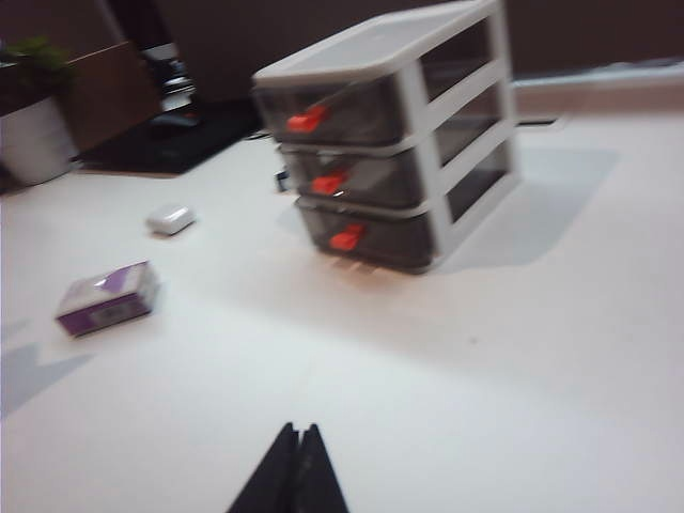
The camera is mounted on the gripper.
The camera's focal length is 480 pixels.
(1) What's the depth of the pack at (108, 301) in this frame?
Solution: Roughly 16.4 in from the viewpoint.
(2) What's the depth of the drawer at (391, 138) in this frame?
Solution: Roughly 12.5 in from the viewpoint.
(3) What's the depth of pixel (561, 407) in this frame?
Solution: Roughly 9.8 in from the viewpoint.
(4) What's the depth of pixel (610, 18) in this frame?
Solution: Roughly 22.1 in from the viewpoint.
